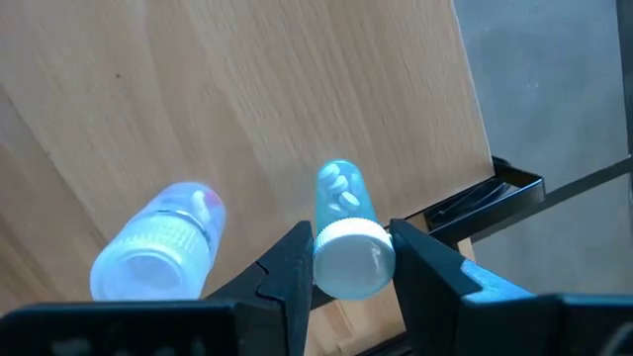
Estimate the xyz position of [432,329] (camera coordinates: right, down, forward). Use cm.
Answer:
(2.5, 3.4, 7.2)

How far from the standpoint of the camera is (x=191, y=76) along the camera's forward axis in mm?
139

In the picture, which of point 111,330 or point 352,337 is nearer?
point 111,330

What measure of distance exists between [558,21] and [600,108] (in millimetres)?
432

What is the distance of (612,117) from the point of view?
1375 millimetres

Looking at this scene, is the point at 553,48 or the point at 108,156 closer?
the point at 108,156

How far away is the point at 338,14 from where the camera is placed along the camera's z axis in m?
0.14

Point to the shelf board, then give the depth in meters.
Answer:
(198, 99), 0.142 meters

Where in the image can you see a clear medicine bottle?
(339, 193)

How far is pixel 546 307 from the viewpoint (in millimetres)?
41

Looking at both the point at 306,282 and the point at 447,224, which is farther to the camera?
the point at 447,224

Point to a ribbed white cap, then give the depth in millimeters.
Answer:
(158, 254), 93 millimeters

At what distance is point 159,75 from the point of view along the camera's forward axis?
13.7cm

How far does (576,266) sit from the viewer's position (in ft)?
5.10

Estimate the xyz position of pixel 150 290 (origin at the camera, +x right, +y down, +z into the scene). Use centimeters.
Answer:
(-5.2, 3.4, 9.7)

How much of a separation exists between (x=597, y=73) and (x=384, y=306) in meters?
1.53

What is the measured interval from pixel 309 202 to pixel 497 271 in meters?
1.59

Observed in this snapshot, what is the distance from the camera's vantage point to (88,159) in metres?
0.14

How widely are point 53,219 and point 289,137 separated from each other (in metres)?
0.26

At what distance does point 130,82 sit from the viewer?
13.5 cm
